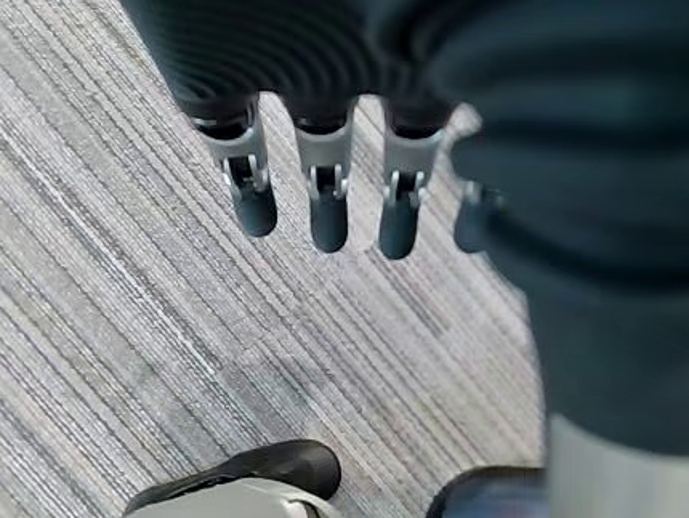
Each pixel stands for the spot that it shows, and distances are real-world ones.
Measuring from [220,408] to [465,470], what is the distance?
0.24 meters

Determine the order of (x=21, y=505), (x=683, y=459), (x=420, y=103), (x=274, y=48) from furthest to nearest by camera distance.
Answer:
(x=21, y=505) > (x=420, y=103) > (x=274, y=48) > (x=683, y=459)

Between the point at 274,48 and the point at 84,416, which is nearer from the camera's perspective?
the point at 274,48

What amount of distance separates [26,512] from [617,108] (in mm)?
509

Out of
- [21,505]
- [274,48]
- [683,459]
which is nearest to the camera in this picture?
[683,459]

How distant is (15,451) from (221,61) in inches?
17.78

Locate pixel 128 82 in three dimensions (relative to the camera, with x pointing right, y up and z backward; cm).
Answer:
(-19.1, 15.6, -50.5)

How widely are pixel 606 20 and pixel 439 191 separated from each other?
483mm

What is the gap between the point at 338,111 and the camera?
14.9 centimetres

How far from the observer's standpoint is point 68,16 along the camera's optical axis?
509mm

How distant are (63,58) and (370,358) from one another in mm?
381

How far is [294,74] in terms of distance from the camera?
3.69 inches

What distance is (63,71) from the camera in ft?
1.64

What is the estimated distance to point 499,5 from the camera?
0.05 meters

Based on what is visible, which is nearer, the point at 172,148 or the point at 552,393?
the point at 552,393

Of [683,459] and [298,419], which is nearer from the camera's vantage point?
[683,459]

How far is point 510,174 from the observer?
60 millimetres

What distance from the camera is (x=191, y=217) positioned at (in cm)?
48.4

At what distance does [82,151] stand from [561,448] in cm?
50.5

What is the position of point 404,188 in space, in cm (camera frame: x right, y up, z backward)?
(2.0, 2.3, -16.9)

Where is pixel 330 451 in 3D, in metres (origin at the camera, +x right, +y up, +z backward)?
(-0.013, -0.175, -0.441)

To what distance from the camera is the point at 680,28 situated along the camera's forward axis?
0.04 metres

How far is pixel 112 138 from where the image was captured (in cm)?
49.2
